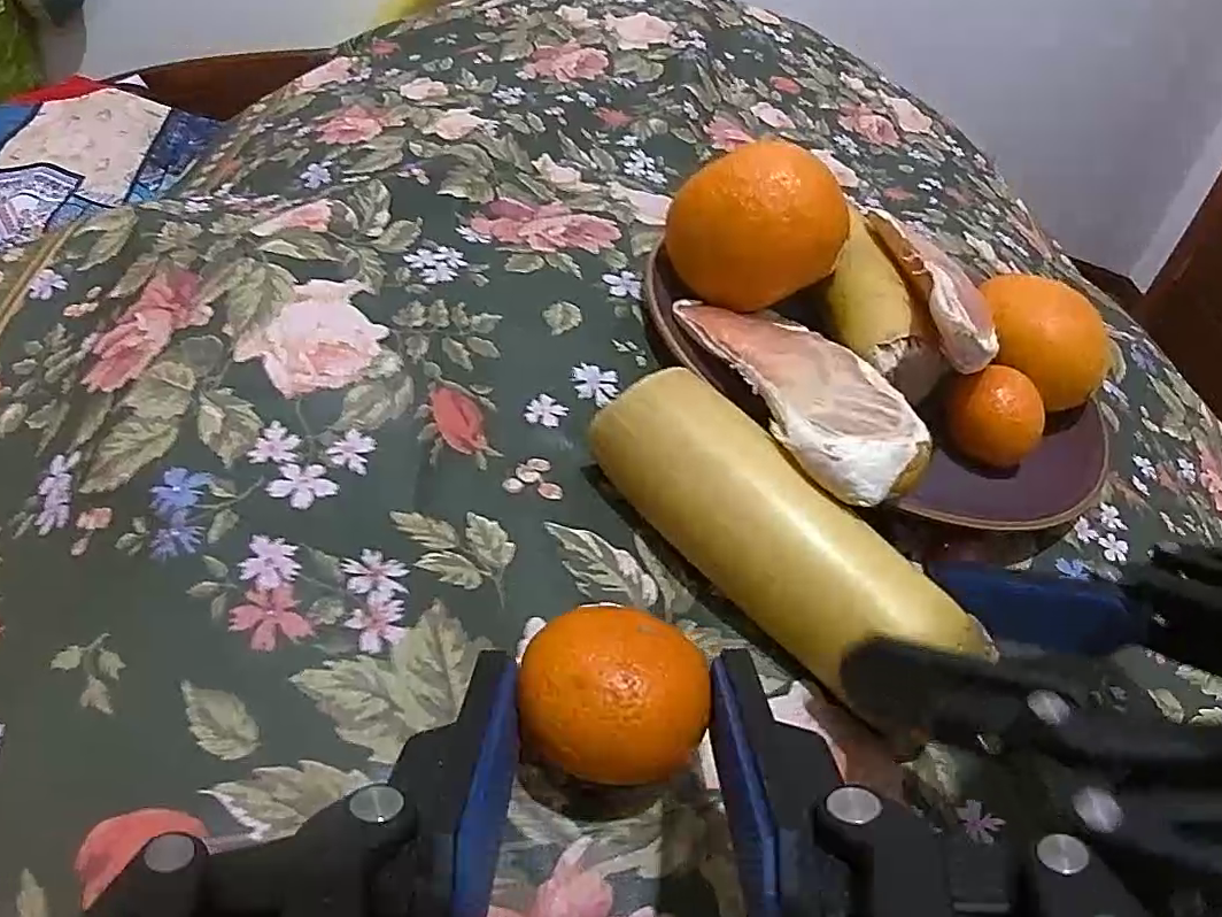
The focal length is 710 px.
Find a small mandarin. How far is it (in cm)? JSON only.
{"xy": [615, 709], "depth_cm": 10.5}
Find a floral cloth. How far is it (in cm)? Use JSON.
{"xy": [159, 440], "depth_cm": 15.3}
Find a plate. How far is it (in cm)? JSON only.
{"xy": [1020, 498], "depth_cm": 21.4}
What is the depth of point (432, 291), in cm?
21.8
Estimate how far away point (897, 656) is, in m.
0.133
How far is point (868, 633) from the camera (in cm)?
14.6
